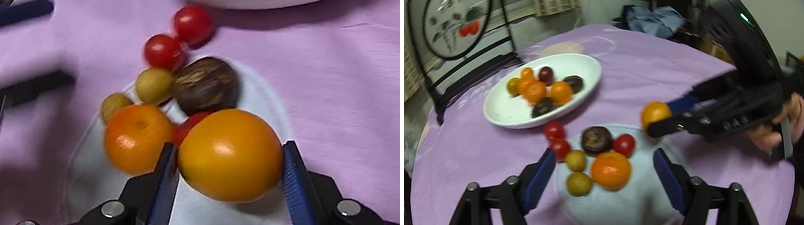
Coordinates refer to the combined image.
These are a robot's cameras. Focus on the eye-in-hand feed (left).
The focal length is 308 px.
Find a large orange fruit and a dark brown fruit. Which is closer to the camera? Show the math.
Large orange fruit: at (230, 154), depth: about 10.3 cm
Dark brown fruit: at (205, 85), depth: about 17.6 cm
Comparison: 10.3 < 17.6
Answer: large orange fruit
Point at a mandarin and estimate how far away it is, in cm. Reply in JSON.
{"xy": [136, 139], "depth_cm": 15.3}
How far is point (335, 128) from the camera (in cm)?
15.5
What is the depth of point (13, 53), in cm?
33.1
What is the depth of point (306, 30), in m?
0.205
